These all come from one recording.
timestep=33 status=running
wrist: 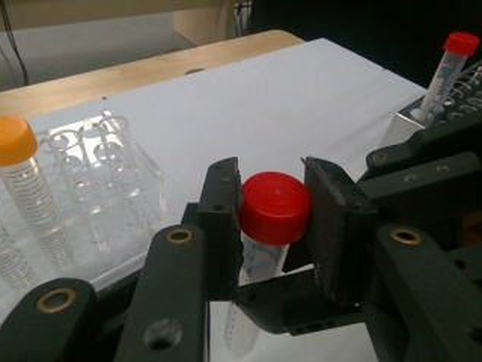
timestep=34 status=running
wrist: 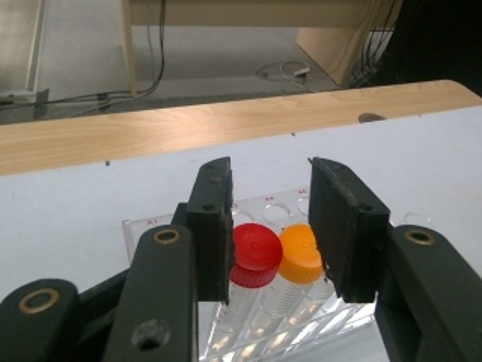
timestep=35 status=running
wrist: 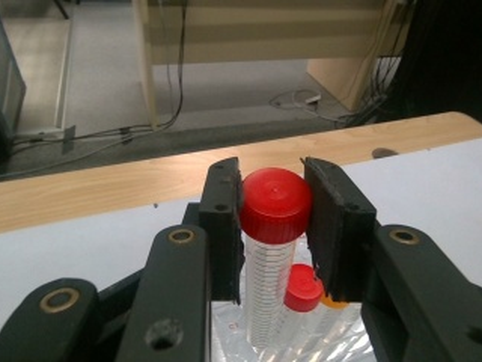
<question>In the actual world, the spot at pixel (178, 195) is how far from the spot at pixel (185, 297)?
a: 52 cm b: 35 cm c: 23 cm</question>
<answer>b</answer>
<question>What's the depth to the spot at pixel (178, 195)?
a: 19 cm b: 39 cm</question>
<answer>b</answer>
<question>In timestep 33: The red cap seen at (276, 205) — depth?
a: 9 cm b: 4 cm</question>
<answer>a</answer>
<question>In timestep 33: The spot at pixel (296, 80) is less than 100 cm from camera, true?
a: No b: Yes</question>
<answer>b</answer>
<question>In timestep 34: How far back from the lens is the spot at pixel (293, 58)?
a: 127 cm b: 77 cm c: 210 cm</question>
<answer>c</answer>
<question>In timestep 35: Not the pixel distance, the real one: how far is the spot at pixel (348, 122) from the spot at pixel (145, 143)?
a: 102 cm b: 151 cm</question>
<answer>a</answer>
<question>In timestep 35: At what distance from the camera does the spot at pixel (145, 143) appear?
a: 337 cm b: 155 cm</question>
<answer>b</answer>
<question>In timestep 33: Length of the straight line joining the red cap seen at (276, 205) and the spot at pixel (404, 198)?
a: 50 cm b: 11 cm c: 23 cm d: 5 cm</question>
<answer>d</answer>
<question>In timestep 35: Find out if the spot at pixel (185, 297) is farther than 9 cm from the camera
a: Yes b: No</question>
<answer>b</answer>
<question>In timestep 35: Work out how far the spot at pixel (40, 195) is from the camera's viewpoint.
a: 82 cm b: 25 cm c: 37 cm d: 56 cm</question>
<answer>c</answer>
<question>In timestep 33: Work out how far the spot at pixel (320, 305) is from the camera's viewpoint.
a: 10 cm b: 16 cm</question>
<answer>a</answer>
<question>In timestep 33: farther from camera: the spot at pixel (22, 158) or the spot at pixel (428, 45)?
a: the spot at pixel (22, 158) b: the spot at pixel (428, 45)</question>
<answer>b</answer>
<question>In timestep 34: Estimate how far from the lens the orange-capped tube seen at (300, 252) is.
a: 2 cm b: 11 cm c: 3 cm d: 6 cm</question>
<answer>b</answer>
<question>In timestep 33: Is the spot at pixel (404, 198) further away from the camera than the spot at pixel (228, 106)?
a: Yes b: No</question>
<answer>b</answer>
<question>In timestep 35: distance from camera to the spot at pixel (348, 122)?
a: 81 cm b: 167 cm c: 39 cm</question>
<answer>b</answer>
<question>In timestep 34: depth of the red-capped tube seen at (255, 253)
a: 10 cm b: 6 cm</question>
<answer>a</answer>
